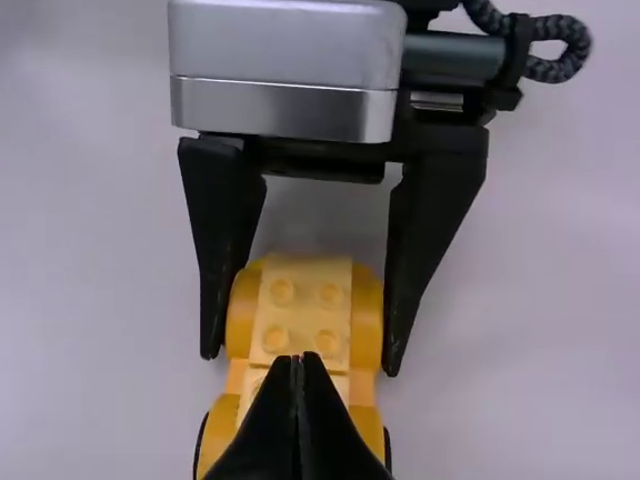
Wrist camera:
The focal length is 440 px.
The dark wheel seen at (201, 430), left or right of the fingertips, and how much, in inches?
left by 1.2
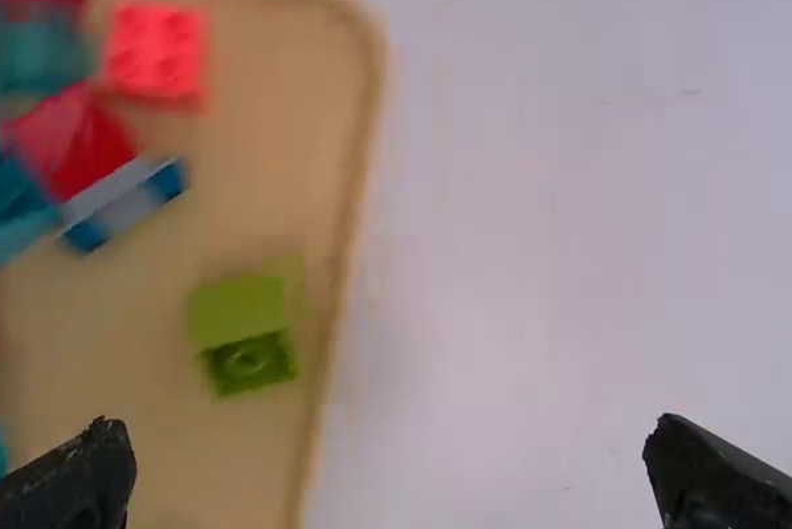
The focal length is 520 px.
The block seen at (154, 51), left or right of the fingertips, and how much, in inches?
left by 3.3
